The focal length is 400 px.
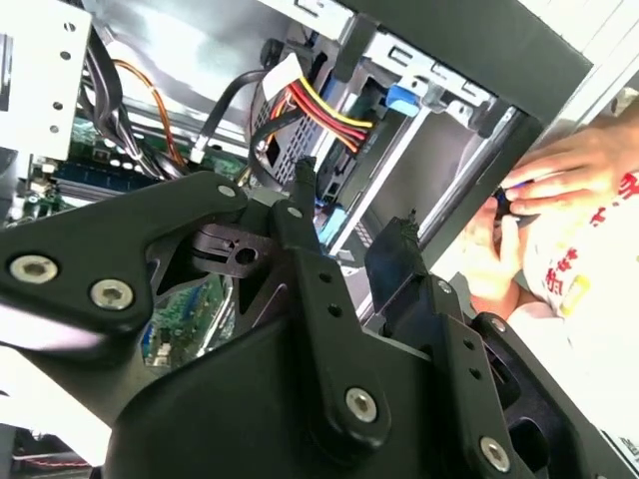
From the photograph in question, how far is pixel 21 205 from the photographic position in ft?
1.045

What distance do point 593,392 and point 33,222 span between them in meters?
0.755

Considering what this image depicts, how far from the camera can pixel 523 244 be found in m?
0.523

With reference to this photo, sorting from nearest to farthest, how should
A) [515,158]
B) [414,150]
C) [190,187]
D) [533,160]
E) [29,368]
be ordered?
[29,368], [190,187], [515,158], [414,150], [533,160]

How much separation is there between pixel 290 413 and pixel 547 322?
2.451 ft

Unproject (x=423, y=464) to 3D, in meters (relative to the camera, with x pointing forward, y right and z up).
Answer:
(0.067, 0.018, -0.039)

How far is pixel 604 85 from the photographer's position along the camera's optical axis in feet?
1.445

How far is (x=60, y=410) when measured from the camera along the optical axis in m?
0.061

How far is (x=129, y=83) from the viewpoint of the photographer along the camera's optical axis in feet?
0.968

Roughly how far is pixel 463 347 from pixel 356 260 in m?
0.185

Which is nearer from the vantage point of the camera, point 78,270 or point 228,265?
point 78,270

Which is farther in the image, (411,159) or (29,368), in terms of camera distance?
(411,159)

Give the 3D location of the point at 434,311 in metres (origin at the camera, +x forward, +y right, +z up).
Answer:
(0.106, 0.031, -0.020)

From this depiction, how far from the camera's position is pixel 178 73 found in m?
0.304

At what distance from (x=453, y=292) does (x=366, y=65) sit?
0.128m

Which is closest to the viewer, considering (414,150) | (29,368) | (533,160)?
(29,368)

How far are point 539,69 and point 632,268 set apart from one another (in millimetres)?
510

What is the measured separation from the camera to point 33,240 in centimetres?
6.5

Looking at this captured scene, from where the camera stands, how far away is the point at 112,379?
0.064m

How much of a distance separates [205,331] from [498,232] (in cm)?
35.4

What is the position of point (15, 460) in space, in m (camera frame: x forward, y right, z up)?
(0.306, -0.236, -0.174)

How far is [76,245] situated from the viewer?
0.068 meters

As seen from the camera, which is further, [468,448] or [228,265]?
[228,265]
